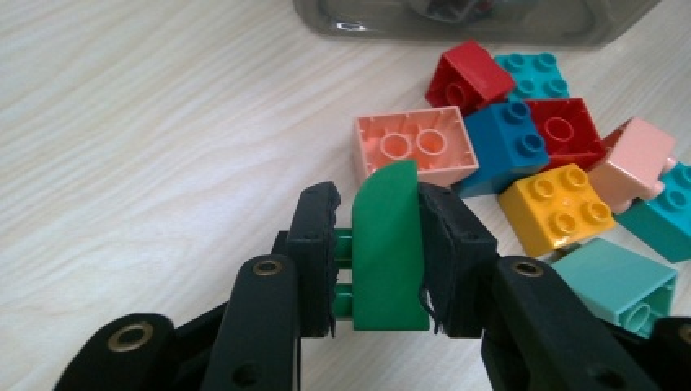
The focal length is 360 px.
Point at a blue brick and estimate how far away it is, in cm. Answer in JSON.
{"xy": [507, 147], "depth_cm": 14.7}
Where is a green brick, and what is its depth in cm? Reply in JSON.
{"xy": [390, 248], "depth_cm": 9.6}
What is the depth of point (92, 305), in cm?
14.2
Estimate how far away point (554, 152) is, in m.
0.162
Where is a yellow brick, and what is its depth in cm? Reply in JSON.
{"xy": [556, 209], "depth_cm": 14.7}
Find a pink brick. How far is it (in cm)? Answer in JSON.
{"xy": [416, 147], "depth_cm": 15.4}
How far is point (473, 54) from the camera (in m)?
0.164
